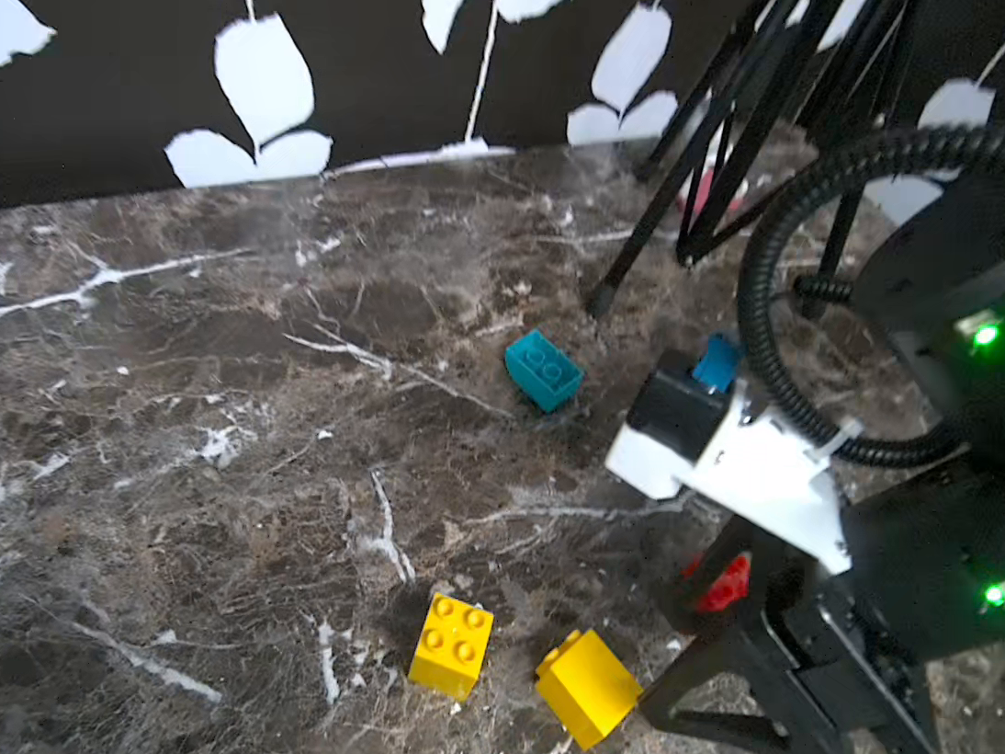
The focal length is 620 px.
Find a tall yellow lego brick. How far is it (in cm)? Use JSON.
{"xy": [592, 692], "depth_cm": 30.2}
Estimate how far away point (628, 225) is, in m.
0.576
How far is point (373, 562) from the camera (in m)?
0.355
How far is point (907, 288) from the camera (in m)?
0.171
